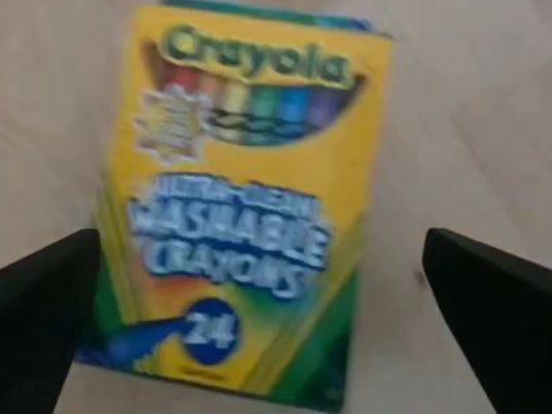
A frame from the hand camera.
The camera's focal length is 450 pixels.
grip width for the yellow-green crayon box = 7 cm.
the yellow-green crayon box z-depth = 12 cm.
the yellow-green crayon box long side = 10 cm.
